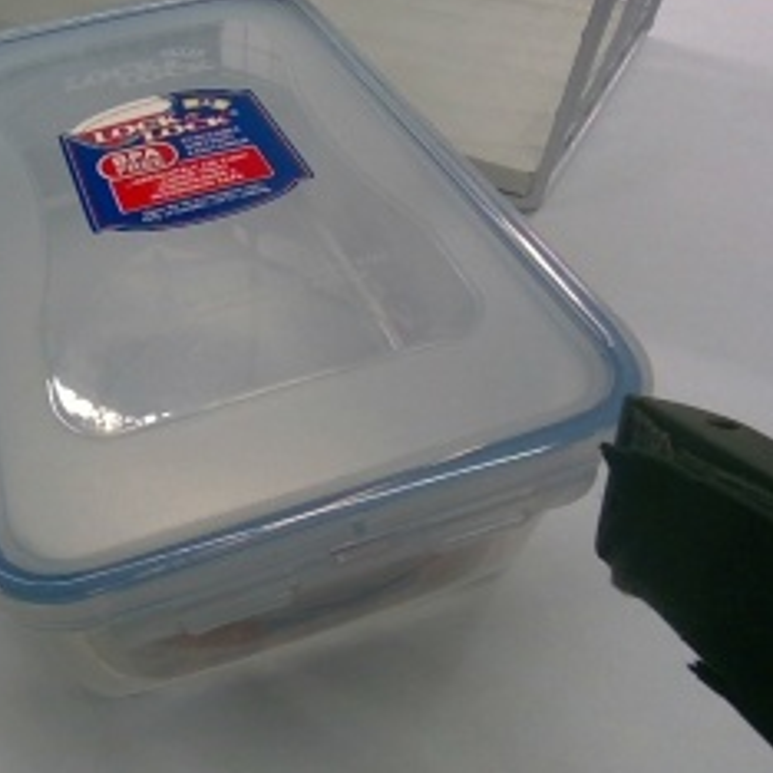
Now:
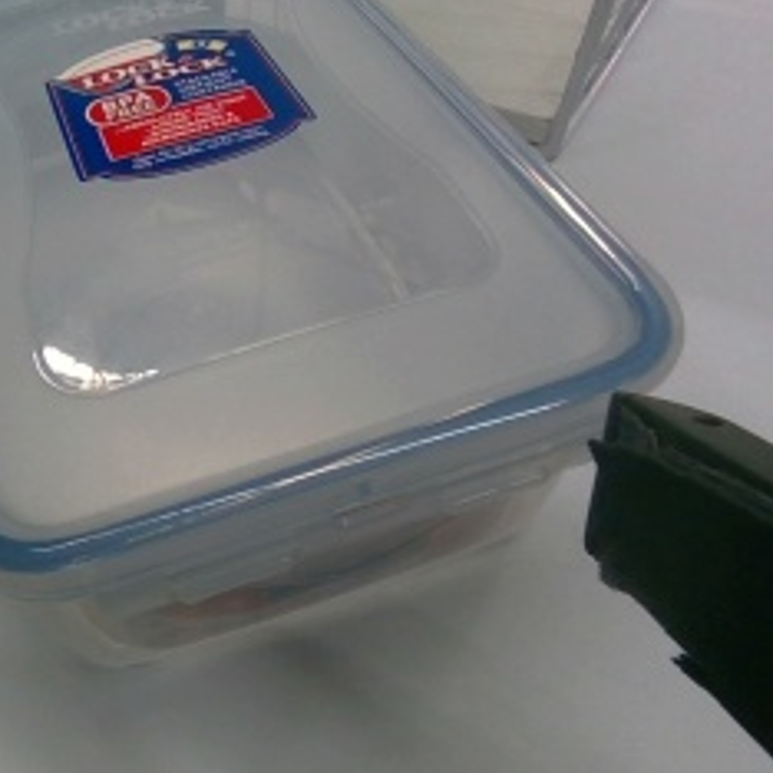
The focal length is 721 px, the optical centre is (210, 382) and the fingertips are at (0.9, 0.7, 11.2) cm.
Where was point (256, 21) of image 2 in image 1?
[252, 73]
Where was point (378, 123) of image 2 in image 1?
[371, 182]
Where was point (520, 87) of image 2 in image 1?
[503, 141]
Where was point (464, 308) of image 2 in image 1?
[451, 359]
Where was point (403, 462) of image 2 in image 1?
[395, 504]
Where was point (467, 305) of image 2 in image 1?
[454, 356]
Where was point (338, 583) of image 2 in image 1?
[331, 615]
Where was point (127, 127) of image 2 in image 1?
[137, 180]
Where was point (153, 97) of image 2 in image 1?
[161, 153]
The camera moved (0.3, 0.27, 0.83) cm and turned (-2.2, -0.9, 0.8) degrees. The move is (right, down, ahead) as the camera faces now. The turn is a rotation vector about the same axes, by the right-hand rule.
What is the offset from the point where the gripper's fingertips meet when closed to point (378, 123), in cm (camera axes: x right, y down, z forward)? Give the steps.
In image 1: (371, 182)
Lens distortion: small
Without the rotation = (371, 182) rotated by (2.2, 0.9, -0.8) degrees = (382, 149)
Parallax in y = 149 - 123 = 26 px
Pixels from centre = 149 - 382 = -233 px
Depth = (focal length × move down - pixels from centre × move ahead) / parallax = (721 × 0.27 - (-233) × 0.83) / 26 = (194.67 - (-193.39)) / 26 = 388.06 / 26 = 14.9 cm
Right of the camera = (x - centre x) × depth / focal length = (378 - 210) × 14.9 / 721 = 3.5 cm
Down from the camera = (y - centre y) × depth / focal length = (123 - 382) × 14.9 / 721 = -5.4 cm
From the fingertips = (right, down, depth) - fingertips = (3.5, -5.4, 14.9) - (0.9, 0.7, 11.2) = (2.6, -6.1, 3.7) cm
Would closing now pinch that exact spot? no
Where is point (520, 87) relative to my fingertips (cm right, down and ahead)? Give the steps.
In image 1: (503, 141)
Lens distortion: small
Without the rotation = (503, 141) rotated by (2.2, 0.9, -0.8) degrees = (517, 104)
Parallax in y = 104 - 87 = 17 px
Pixels from centre = 104 - 382 = -278 px
Depth = (focal length × move down - pixels from centre × move ahead) / parallax = (721 × 0.27 - (-278) × 0.83) / 17 = (194.67 - (-230.74)) / 17 = 425.41 / 17 = 25.0 cm
Right of the camera ≈ 10.9 cm
Down from the camera ≈ -10.4 cm
From the fingertips = (right, down, depth) - fingertips = (10.9, -10.4, 25.0) - (0.9, 0.7, 11.2) = (10.0, -11.1, 13.8) cm
Would closing now pinch that exact spot? no
